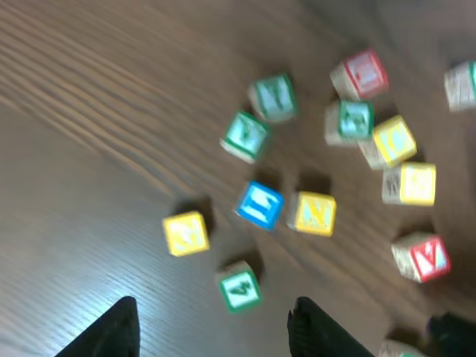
Operator: The pale-yellow-topped cube at [393, 138] — depth? Roughly is fine.
Robot: roughly 291 mm
Operator: Determine the physical width of the pale-yellow-topped cube at [393, 138]. Roughly is fine.
Robot: roughly 30 mm
